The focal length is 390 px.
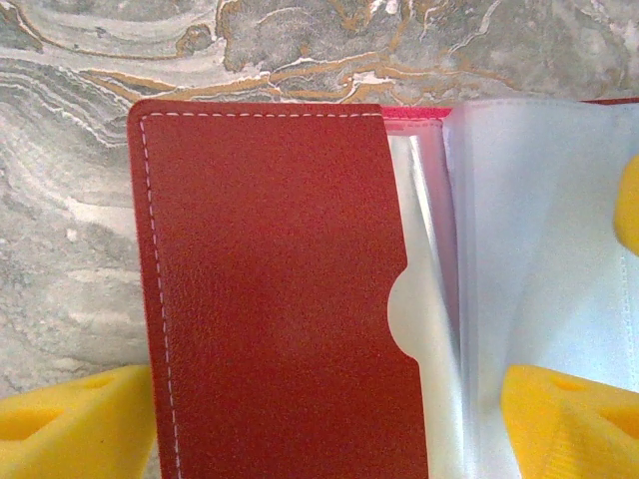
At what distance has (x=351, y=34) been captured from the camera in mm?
105

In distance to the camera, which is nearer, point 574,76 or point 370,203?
point 370,203

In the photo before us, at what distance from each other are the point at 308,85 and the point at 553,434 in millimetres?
96

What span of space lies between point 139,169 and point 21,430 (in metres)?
0.054

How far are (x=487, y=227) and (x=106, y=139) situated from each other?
9.7 centimetres

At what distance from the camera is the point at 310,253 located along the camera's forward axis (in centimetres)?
8.7

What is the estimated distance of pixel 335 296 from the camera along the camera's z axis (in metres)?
0.087

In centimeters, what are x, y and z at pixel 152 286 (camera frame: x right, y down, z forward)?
(-3.6, 1.0, 8.1)

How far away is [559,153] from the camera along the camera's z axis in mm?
103

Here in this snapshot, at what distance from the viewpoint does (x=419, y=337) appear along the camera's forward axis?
0.093 meters

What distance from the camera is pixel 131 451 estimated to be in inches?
3.22

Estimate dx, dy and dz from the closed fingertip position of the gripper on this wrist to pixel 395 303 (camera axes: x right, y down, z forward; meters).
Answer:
(0.016, -0.020, 0.000)

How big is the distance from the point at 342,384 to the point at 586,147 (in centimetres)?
9.0

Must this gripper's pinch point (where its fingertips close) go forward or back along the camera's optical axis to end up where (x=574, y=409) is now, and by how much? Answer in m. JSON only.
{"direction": "back", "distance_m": 0.025}

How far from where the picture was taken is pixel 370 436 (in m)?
0.088

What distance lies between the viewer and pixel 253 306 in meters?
0.084

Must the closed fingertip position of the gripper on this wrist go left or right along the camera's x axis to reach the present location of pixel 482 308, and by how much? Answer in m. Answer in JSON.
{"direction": "right", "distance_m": 0.038}

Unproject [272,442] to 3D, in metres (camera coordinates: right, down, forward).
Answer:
(-0.011, 0.043, 0.082)

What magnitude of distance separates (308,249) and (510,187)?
5.5 cm

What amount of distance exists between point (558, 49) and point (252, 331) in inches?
4.65

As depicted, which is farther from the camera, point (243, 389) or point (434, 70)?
point (434, 70)

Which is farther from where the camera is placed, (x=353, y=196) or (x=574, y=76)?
(x=574, y=76)

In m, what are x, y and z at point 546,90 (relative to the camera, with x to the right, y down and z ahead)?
(0.065, -0.044, 0.114)

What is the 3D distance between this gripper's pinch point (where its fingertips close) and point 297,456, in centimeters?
1.6

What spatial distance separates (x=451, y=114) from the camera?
10.3cm
